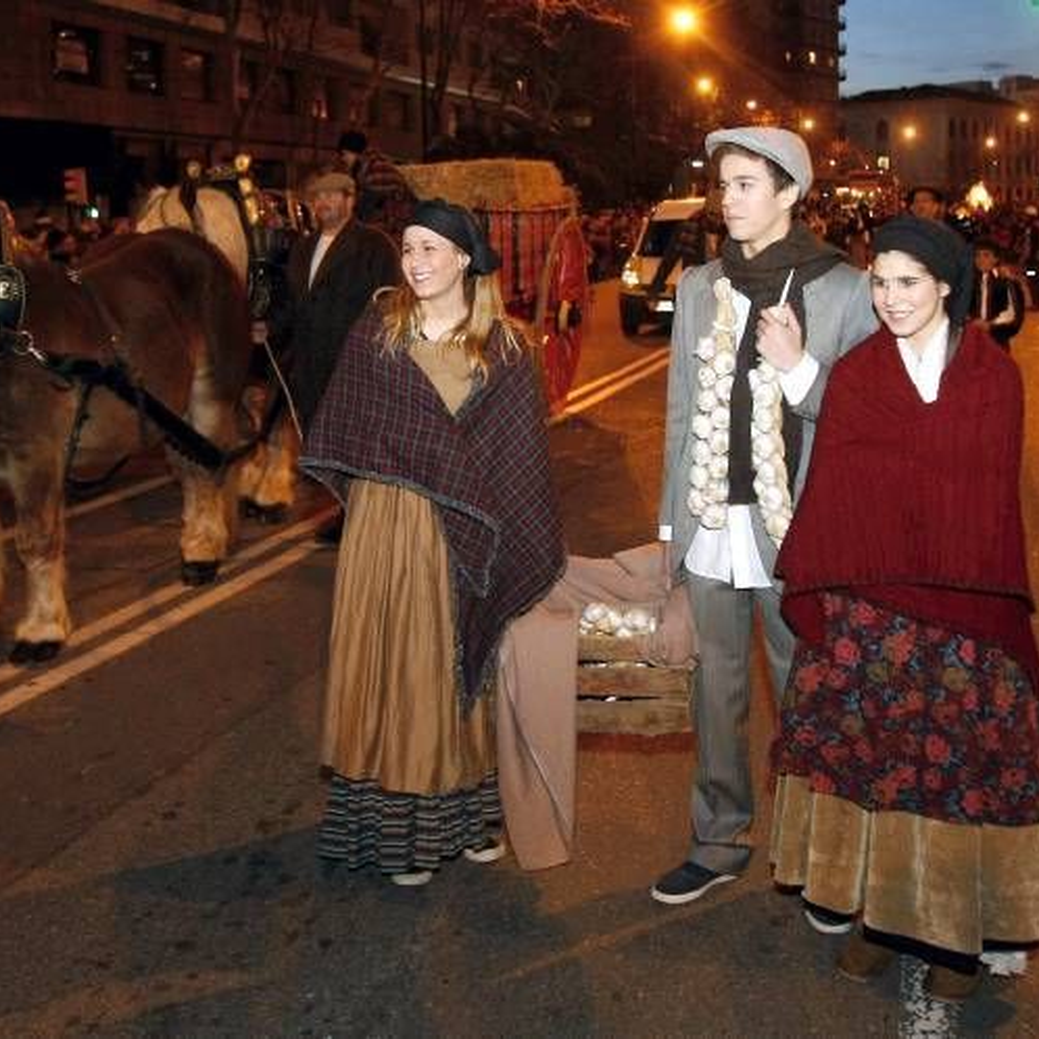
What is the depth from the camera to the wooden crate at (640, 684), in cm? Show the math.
Edge pixels: (577, 684), (691, 684)
Real span parallel to the image plane ≈ 32.5 cm
Span in the image = 691 - 577 = 114 px
Focal length ≈ 1600 px
Distance from the camera = focal length * real span / span in the image = 1600 * 32.5 / 114 = 456.1 cm
